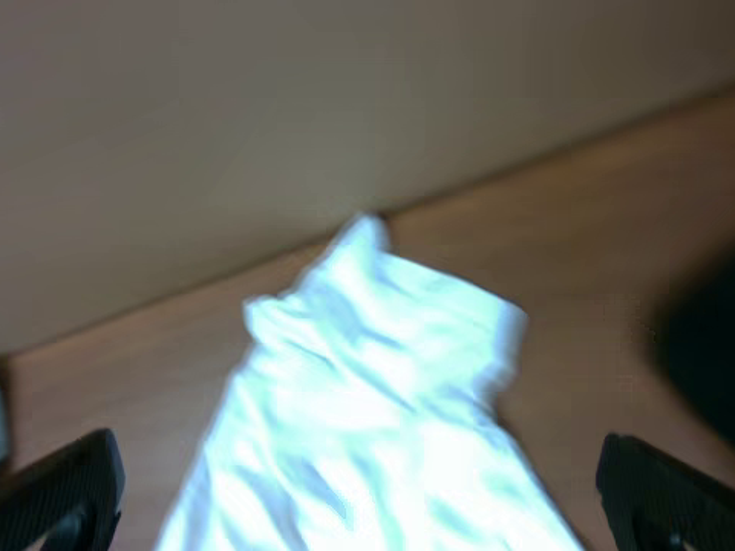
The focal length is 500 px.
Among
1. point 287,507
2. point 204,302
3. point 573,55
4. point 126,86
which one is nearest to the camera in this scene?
point 126,86

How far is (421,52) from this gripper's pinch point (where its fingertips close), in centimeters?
20.8

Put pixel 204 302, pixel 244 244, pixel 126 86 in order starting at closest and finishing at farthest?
pixel 126 86 → pixel 244 244 → pixel 204 302

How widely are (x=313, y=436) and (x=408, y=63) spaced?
0.281 m

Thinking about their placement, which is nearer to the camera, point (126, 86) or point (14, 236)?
point (126, 86)

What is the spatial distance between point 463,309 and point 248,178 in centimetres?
18.1

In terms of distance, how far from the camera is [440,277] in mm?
390

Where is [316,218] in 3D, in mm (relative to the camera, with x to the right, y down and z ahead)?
(-41, -46, 402)

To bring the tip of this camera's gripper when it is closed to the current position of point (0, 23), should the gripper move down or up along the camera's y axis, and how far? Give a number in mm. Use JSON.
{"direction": "up", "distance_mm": 129}

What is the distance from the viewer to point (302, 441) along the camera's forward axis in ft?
1.285

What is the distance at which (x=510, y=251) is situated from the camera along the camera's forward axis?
37.4cm

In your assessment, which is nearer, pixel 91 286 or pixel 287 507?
pixel 287 507

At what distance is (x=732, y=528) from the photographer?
62 millimetres

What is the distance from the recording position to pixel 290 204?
1.210 ft

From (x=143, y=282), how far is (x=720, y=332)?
450 millimetres

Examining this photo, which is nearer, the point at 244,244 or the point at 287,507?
the point at 287,507

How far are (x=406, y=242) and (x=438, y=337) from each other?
0.085 metres

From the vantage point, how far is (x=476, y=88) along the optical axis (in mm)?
277

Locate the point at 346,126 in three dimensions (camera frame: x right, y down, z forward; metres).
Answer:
(-0.012, -0.086, 0.287)

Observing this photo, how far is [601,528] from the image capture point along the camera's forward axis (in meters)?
0.307

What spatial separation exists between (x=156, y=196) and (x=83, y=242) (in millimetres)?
86

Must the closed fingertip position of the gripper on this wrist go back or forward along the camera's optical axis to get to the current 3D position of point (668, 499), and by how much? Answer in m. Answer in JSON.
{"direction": "back", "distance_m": 0.021}

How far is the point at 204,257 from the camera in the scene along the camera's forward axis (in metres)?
0.431

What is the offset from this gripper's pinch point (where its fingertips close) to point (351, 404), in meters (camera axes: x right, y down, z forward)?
(-0.013, 0.066, 0.294)

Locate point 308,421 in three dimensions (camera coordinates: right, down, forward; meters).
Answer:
(-0.047, 0.116, 0.394)

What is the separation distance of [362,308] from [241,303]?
13.2cm

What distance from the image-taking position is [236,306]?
47.2 centimetres
